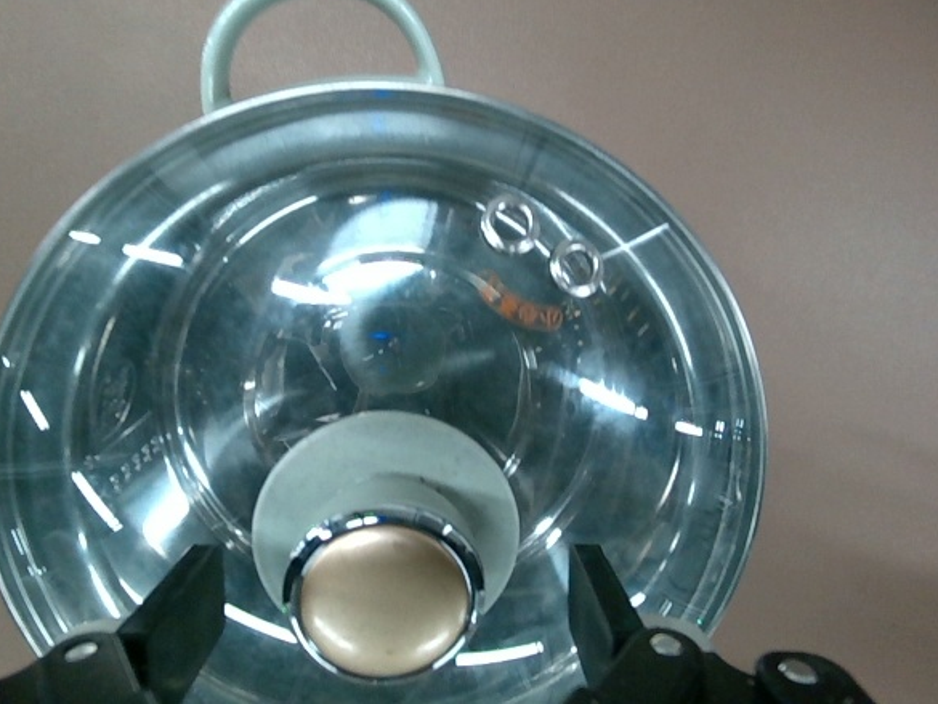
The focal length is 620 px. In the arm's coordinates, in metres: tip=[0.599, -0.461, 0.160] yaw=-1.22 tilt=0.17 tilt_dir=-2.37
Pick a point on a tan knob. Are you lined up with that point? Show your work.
Tan knob: pixel (384, 595)
Going straight down, the gripper lands at: (397, 561)
Offset right in the picture ≈ -0.002 m
Offset up in the picture ≈ 0.011 m, ignoring height (the point only appears below the landing spot because of the viewpoint)
Picture right, in the arm's axes = (cos(yaw), sin(yaw)) = (cos(-1.22), sin(-1.22)) = (0.344, -0.939)
Picture up, in the arm's axes = (-sin(yaw), cos(yaw)) = (0.939, 0.344)
Move = offset right × picture right + offset up × picture up = -0.002 × (0.344, -0.939) + 0.011 × (0.939, 0.344) = (0.010, 0.006) m
Target = tip + move = (0.599, -0.461) + (0.010, 0.006) = (0.609, -0.455) m
Distance to move = √(0.010² + 0.006²) = 0.012 m
Lined up (within 0.02 m)? 0.012 < 0.02, so yes
